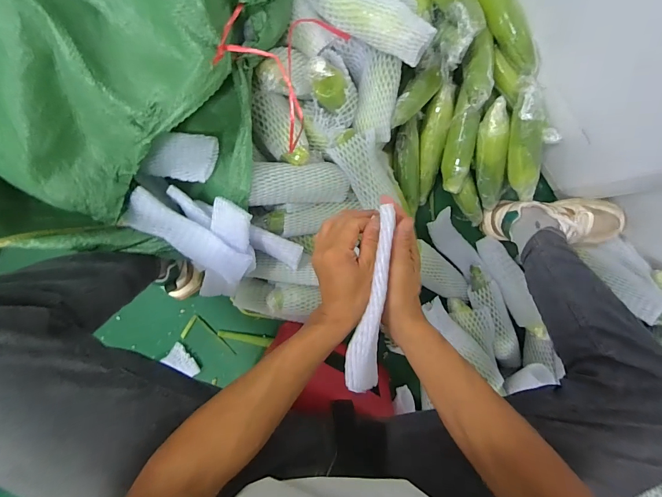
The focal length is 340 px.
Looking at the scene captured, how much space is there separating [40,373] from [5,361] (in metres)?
0.029

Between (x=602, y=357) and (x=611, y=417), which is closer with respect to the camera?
(x=611, y=417)

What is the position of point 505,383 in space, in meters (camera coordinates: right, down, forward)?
(0.352, 0.271, 0.693)

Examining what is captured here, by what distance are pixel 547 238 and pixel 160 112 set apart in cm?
65.2

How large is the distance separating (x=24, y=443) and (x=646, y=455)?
0.644 metres

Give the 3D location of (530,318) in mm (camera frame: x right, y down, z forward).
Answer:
(436, 153, 749)

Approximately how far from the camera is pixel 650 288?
2.229 ft

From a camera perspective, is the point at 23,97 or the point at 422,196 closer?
the point at 23,97

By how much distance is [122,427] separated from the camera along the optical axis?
352 millimetres

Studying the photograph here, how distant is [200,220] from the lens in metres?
0.590

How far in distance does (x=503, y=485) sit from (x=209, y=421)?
1.002ft

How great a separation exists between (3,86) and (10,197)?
0.672 ft

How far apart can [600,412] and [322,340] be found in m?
0.353

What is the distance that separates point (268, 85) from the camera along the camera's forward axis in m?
0.552

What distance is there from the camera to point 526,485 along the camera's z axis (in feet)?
1.083

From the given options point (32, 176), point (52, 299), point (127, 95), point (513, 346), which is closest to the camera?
point (52, 299)

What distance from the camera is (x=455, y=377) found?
0.379 m

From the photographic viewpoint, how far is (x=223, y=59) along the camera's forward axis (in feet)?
1.403

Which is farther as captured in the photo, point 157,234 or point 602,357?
point 157,234

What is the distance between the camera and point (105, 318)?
0.484 meters

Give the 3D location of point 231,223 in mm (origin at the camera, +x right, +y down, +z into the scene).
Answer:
(-162, -41, 562)

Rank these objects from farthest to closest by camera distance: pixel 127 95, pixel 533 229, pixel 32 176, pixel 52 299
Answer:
pixel 533 229
pixel 32 176
pixel 127 95
pixel 52 299

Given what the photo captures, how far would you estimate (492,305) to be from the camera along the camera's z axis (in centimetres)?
75.3
